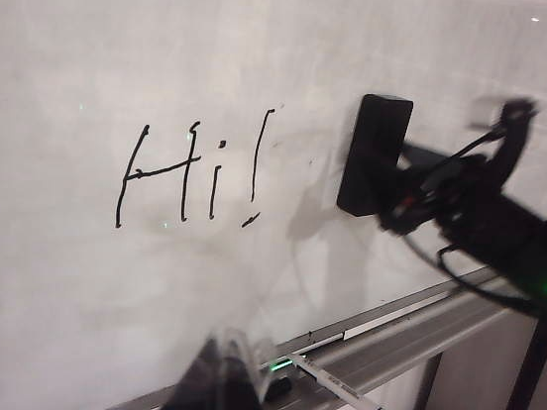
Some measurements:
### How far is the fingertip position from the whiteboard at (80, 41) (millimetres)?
245 mm.

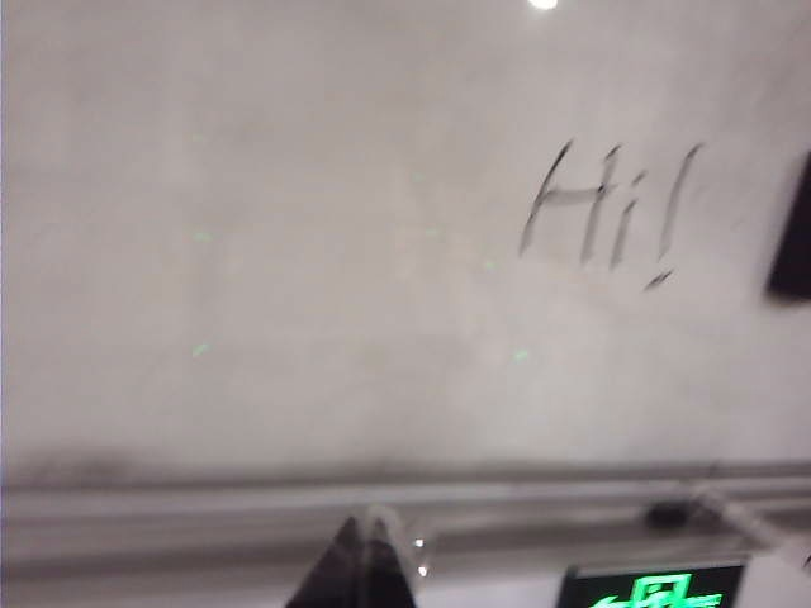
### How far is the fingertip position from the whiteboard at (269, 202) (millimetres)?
311 mm.

